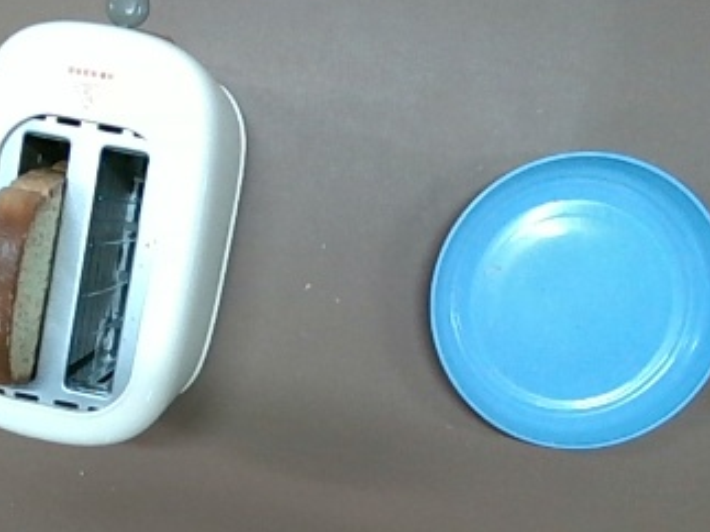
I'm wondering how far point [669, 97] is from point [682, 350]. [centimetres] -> I get 16.9 centimetres.
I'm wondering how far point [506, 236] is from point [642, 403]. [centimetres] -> I get 14.7 centimetres.
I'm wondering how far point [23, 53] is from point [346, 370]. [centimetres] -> I get 30.3 centimetres.
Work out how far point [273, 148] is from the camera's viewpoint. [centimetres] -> Close to 59.2 centimetres.
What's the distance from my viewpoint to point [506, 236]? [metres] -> Roughly 0.595 metres.
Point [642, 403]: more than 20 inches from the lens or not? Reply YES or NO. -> YES.
